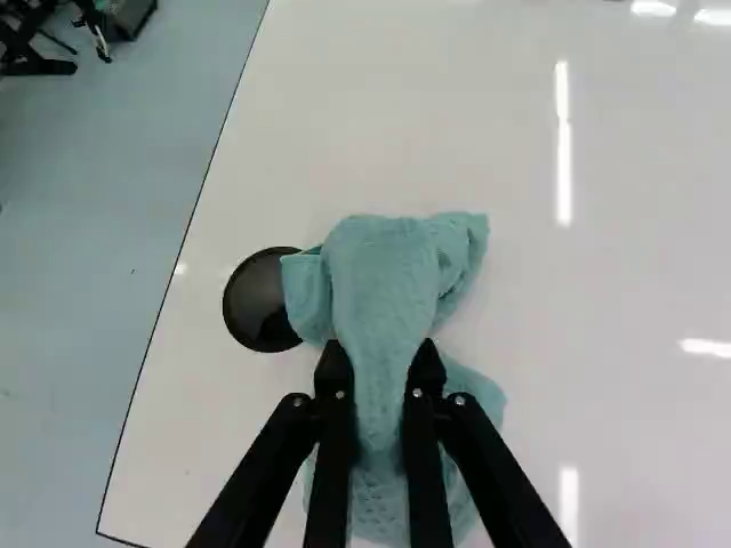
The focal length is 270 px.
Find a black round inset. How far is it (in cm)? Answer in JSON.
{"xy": [255, 314], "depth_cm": 22.1}
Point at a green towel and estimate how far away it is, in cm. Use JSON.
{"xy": [384, 280], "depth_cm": 13.2}
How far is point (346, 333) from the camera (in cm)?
12.4
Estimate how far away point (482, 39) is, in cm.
29.1
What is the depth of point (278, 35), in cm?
31.1
